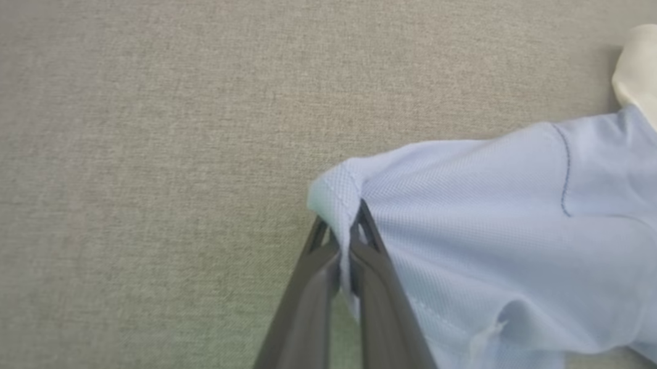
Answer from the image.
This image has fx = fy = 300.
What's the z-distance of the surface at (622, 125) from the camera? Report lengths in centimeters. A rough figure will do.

15

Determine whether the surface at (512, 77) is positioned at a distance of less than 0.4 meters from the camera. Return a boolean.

true

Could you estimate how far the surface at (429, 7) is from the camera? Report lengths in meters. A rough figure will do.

0.19

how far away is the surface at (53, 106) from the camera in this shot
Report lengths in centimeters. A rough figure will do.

16

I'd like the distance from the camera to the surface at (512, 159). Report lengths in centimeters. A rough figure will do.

14

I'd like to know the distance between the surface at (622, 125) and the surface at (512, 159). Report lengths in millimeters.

77

